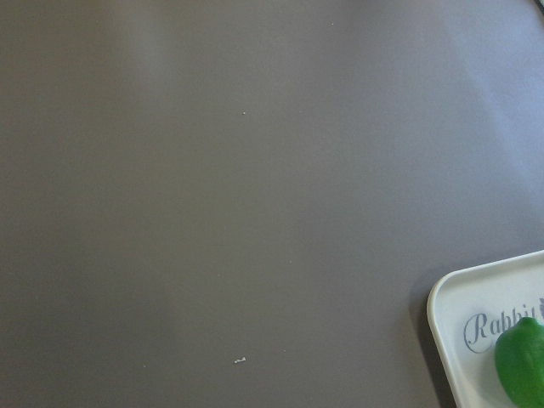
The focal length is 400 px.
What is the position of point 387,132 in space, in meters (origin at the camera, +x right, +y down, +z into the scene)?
(0.104, -0.067, 0.359)

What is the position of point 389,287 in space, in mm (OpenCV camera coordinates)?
(91, 63, 306)

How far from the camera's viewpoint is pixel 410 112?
1.221 feet

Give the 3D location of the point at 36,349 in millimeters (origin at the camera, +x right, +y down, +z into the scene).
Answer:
(-146, 89, 244)

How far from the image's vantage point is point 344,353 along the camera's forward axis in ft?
0.93

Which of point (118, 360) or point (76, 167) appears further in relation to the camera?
point (76, 167)

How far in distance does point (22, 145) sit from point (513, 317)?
40.0 cm

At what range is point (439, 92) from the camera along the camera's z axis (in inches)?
15.30

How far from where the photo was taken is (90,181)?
0.29m

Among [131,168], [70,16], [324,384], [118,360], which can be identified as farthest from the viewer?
[70,16]

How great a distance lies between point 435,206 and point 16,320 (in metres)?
0.32

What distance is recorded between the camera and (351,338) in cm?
28.7

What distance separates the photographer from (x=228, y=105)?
33.4cm

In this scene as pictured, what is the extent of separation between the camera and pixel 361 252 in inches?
12.29

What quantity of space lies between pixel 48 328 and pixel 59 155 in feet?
0.40

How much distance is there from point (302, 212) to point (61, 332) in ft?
0.61

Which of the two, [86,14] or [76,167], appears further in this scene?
[86,14]

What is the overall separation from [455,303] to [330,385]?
4.73 inches

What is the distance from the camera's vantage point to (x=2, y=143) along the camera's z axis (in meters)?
0.28

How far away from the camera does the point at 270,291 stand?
0.29 meters

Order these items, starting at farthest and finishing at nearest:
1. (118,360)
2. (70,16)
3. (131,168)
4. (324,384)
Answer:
(70,16) → (131,168) → (324,384) → (118,360)

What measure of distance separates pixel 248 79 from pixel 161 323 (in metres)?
0.21

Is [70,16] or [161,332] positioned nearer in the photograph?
[161,332]
